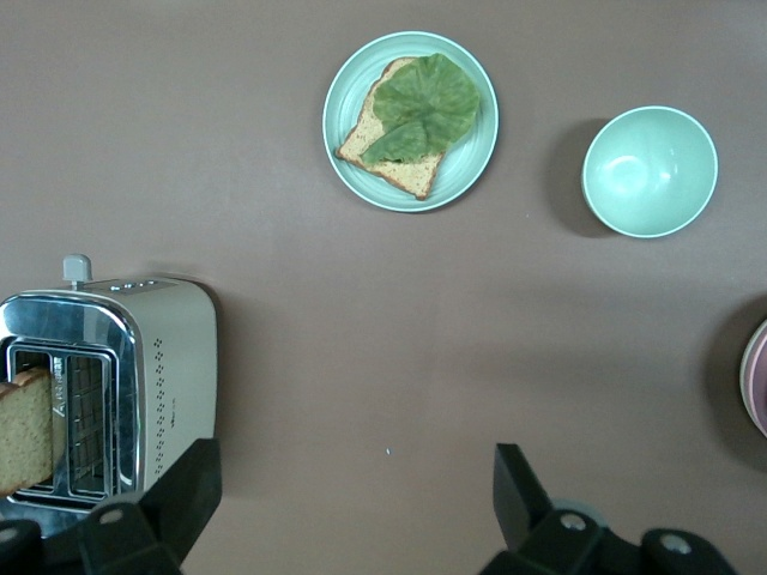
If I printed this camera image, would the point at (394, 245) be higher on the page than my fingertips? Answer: Yep
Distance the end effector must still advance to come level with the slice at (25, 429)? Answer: About 25.6cm
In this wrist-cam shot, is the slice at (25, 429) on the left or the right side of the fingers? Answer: Left
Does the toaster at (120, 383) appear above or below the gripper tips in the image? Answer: Above
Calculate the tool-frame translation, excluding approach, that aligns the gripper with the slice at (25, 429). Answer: Left by 32.6cm, down by 8.8cm
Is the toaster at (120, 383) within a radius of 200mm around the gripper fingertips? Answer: Nope
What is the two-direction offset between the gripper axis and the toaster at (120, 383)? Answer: Left by 23.7cm, down by 4.5cm
